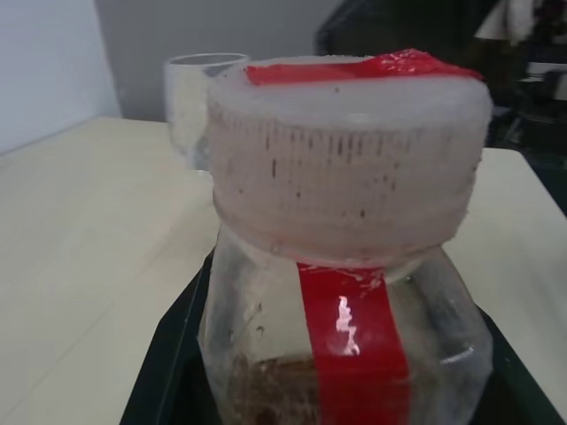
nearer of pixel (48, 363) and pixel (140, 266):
Pixel (48, 363)
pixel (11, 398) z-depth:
21 cm
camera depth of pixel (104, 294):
29 cm
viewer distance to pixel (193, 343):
6 cm
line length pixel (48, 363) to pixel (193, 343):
24 cm
